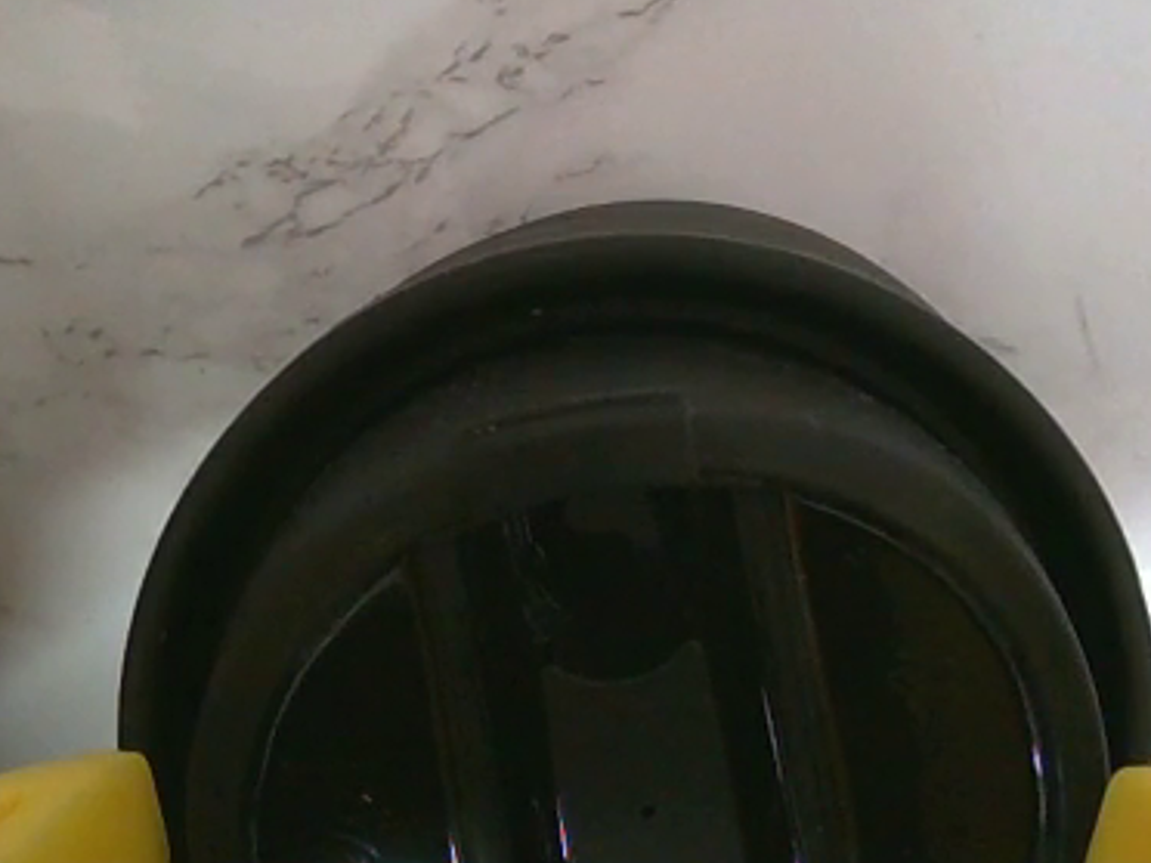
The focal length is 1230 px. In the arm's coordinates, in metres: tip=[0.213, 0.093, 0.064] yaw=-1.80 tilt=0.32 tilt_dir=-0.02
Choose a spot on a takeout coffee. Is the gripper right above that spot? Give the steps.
Takeout coffee: at (645, 666)
Going straight down, the gripper lands at: (633, 813)
Gap right in the picture ≈ 0.001 m
Gap up in the picture ≈ 0.013 m
Picture right, in the arm's axes = (cos(yaw), sin(yaw)) = (cos(-1.80), sin(-1.80)) = (-0.227, -0.974)
Picture up, in the arm's axes = (-sin(yaw), cos(yaw)) = (0.974, -0.227)
Move = gap right × picture right + gap up × picture up = 0.001 × (-0.227, -0.974) + 0.013 × (0.974, -0.227) = (0.012, -0.004) m
New position = tip + move = (0.213, 0.093) + (0.012, -0.004) = (0.225, 0.089) m
Length of the move = √(0.012² + (-0.004)²) = 0.013 m
Lined up (within 0.02 m)? 0.013 < 0.02, so yes
